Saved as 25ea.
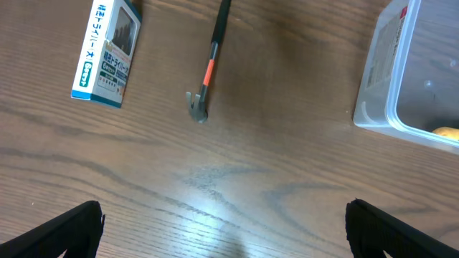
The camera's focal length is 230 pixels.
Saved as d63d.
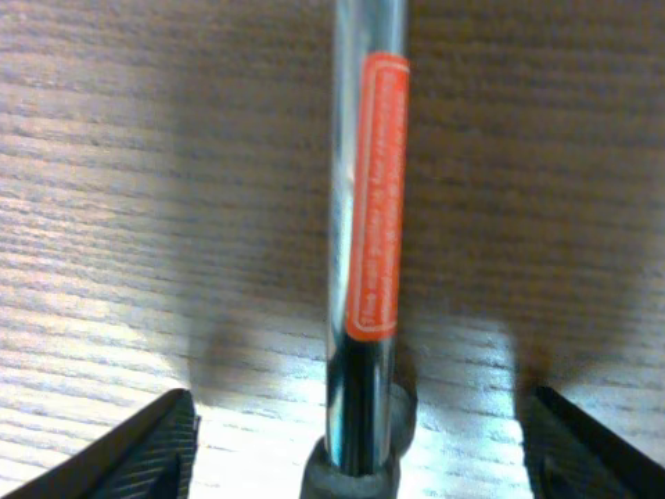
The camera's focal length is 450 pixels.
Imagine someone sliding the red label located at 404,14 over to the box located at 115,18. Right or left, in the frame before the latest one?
left
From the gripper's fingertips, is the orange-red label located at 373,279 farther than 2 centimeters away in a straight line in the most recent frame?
yes
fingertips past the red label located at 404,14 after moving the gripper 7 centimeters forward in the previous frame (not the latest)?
no
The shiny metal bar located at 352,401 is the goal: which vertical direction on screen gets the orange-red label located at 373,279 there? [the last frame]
down
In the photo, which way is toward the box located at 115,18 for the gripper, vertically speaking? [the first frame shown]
up
